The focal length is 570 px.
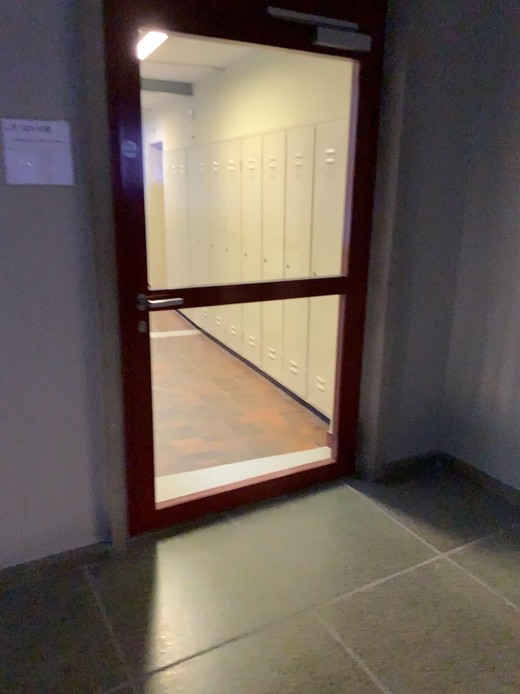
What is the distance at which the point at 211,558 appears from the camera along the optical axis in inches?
94.1

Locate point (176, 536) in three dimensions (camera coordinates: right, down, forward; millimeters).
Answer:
(-364, 866, 2520)

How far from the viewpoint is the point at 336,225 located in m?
3.42

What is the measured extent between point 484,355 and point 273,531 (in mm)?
1381

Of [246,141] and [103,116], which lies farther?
[246,141]

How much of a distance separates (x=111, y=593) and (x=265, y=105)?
131 inches

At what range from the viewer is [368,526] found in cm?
264

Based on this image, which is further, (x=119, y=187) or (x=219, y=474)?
(x=219, y=474)

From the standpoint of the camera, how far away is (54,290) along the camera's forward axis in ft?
6.80

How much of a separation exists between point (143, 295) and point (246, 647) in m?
1.35

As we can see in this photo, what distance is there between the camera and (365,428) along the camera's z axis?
3.01 meters

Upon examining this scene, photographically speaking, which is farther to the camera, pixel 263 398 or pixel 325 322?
pixel 263 398

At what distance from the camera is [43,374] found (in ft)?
6.97

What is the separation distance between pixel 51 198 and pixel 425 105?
178 centimetres

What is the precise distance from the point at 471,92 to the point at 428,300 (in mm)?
1023

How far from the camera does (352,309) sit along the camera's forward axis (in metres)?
2.83

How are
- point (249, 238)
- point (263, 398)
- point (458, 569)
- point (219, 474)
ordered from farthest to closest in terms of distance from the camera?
point (249, 238) → point (263, 398) → point (219, 474) → point (458, 569)

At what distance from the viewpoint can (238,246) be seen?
4867mm

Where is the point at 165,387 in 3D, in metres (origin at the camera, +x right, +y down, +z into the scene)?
(-0.72, 0.37, 4.39)

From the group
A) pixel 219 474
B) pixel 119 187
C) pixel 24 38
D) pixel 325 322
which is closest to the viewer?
pixel 24 38

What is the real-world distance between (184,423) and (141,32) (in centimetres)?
235

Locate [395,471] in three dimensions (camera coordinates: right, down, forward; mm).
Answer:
(741, 718, 3113)

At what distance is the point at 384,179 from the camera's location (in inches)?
105
